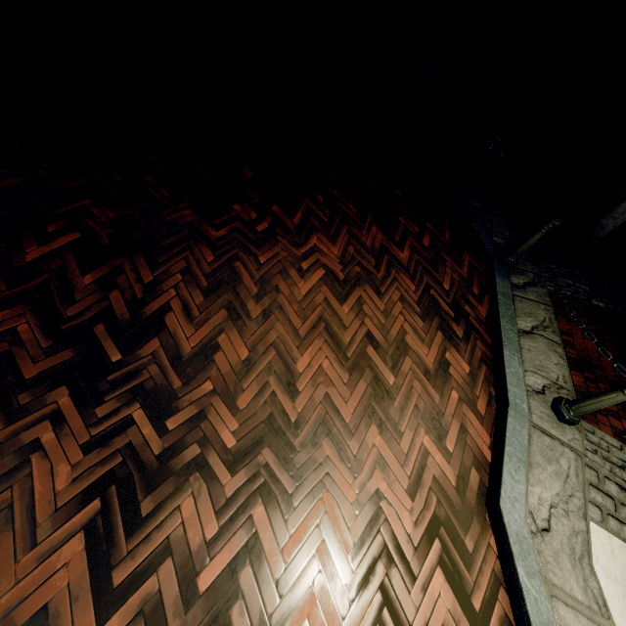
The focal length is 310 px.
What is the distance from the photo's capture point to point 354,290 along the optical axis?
12.2ft

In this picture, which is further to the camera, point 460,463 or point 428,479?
point 460,463

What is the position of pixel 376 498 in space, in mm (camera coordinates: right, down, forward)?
(511, 1502, 2537)

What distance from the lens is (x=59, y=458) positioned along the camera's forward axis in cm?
208

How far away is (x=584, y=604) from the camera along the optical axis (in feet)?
7.93

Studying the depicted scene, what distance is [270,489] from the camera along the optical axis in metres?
2.35

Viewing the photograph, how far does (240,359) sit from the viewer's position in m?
2.83

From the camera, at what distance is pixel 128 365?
2523 millimetres

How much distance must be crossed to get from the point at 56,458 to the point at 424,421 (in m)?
2.95

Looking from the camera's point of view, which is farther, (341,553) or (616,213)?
(616,213)

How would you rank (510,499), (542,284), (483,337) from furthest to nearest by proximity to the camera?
(542,284) > (483,337) > (510,499)

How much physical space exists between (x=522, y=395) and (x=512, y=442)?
604 mm

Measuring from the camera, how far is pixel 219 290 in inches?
124

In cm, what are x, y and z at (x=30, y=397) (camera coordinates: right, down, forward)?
(-200, 60, 221)

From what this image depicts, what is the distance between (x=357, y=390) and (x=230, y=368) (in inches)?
47.7

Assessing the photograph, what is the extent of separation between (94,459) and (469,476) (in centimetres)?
306

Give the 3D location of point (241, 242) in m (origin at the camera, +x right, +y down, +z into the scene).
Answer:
(-0.82, -0.81, 3.59)

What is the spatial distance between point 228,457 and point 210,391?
536mm

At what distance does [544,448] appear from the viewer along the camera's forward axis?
3096 mm

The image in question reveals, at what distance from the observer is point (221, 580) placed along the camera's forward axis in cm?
200

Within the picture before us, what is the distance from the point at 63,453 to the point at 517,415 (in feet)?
12.9

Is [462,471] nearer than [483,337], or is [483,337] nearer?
[462,471]

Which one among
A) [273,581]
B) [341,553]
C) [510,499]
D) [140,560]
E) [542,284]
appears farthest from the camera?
[542,284]
